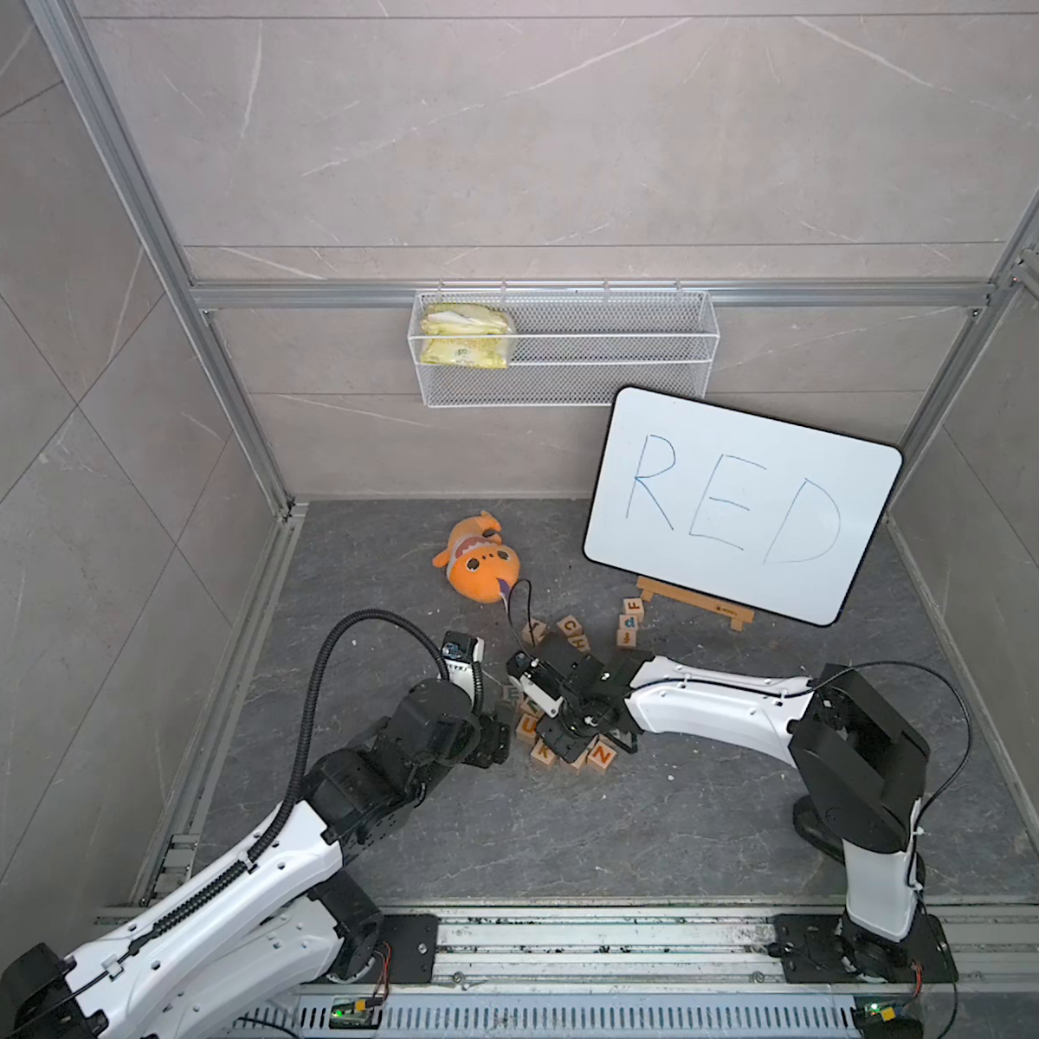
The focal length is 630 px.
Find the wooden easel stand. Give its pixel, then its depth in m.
(738, 616), 1.014 m
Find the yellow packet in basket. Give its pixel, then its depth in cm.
(473, 337), 89.4 cm
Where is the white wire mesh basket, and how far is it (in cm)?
(503, 345), 89.4 cm
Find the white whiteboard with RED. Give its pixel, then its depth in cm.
(691, 495), 97.3 cm
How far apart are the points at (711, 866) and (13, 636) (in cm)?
84.6
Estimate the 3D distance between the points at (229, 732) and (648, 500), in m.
0.726
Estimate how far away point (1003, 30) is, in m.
0.715
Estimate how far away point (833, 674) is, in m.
0.521
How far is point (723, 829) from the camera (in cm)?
84.6
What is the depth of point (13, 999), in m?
0.407
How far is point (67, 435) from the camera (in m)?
0.727
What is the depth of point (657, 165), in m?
0.811
